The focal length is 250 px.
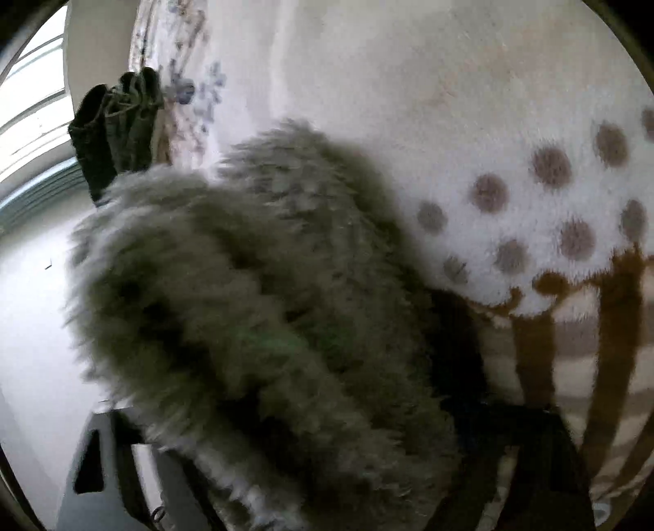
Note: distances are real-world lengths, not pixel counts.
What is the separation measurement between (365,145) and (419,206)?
0.037m

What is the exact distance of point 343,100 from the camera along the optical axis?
98mm

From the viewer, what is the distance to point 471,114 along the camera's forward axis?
0.060 meters

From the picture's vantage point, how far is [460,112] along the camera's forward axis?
0.207 ft

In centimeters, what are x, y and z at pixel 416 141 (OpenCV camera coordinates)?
(3.4, -5.2, 8.2)

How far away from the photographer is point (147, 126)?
293 millimetres

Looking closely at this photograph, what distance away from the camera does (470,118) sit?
0.061 meters

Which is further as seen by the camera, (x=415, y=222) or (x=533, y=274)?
(x=415, y=222)

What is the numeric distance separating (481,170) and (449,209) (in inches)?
0.77

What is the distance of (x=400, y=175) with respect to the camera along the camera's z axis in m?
0.092

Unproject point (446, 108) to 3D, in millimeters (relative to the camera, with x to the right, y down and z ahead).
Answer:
(42, -59, 66)

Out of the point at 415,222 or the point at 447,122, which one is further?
the point at 415,222

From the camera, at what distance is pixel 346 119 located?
0.331 ft

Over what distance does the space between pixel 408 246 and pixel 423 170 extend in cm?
3.2

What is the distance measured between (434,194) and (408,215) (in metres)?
0.015

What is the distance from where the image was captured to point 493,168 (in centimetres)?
6.3
